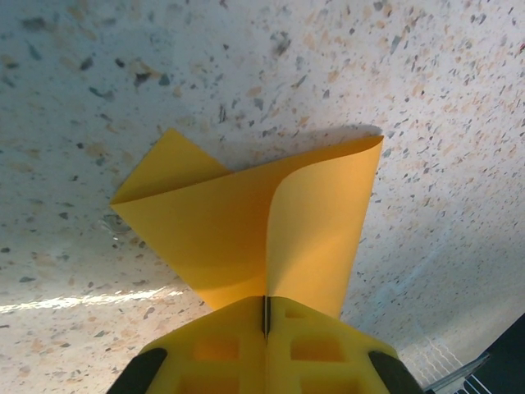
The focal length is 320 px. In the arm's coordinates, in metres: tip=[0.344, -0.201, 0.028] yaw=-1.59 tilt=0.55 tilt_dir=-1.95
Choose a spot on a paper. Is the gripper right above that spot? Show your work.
Paper: at (272, 229)
Going straight down, the gripper lands at: (247, 283)
Gap right in the picture ≈ 0.009 m
Gap up in the picture ≈ 0.020 m
Picture right, in the arm's axes = (cos(yaw), sin(yaw)) = (cos(-1.59), sin(-1.59)) = (-0.019, -1.000)
Picture up, in the arm's axes = (-sin(yaw), cos(yaw)) = (1.000, -0.019)
Move = gap right × picture right + gap up × picture up = 0.009 × (-0.019, -1.000) + 0.020 × (1.000, -0.019) = (0.020, -0.009) m
Goal = tip + move = (0.344, -0.201) + (0.020, -0.009) = (0.364, -0.210) m
Length of the move = √(0.020² + (-0.009)²) = 0.022 m
Lined up (within 0.02 m)? 0.022 ≥ 0.02, so no
